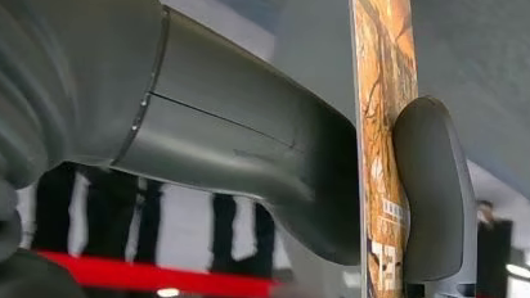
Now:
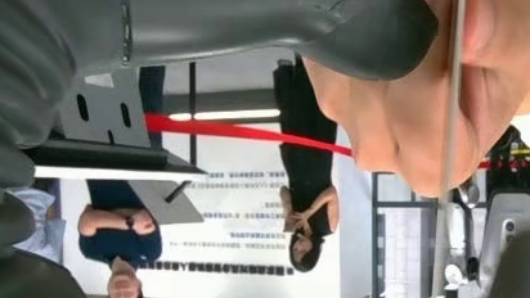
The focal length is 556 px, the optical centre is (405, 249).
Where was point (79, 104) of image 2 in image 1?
out of view
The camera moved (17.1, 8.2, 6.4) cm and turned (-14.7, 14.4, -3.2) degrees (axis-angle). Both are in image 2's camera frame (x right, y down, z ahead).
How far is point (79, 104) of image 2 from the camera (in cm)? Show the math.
Same point in image 1: out of view, so can't triangulate
Depth by eye ≈ 92.3 cm
